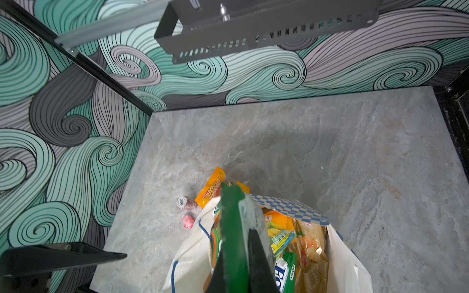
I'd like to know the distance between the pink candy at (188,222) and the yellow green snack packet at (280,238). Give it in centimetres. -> Around 34.5 centimetres.
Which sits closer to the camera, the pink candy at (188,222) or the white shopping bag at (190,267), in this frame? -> It looks like the white shopping bag is nearer.
